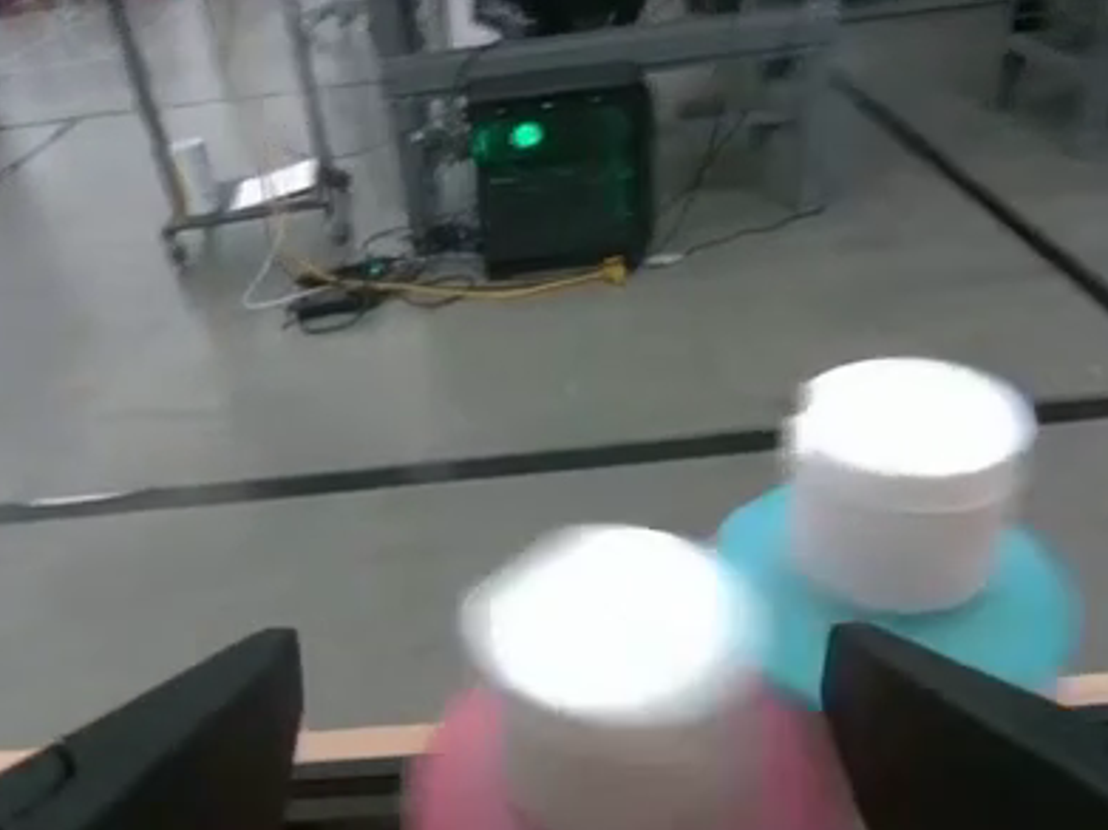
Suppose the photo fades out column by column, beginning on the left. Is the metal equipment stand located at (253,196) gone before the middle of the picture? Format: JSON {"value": "yes"}
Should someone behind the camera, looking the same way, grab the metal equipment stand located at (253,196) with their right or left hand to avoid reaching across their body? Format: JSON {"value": "left"}
